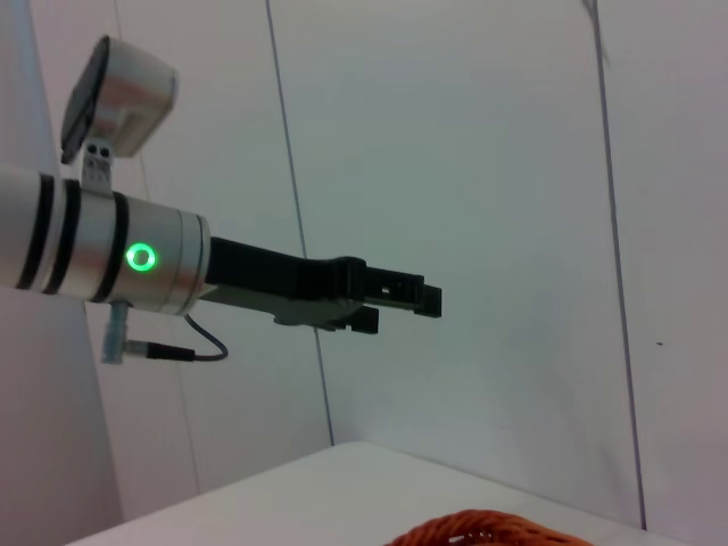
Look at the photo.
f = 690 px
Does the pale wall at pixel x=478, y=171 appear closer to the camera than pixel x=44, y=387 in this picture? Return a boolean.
true
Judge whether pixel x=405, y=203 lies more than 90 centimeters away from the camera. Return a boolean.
false
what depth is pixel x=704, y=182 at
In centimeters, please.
about 47.0 centimeters
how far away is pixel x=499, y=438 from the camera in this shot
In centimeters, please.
about 63.8 centimeters
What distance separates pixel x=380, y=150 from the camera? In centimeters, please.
about 68.3 centimeters
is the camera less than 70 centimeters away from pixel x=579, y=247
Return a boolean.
true
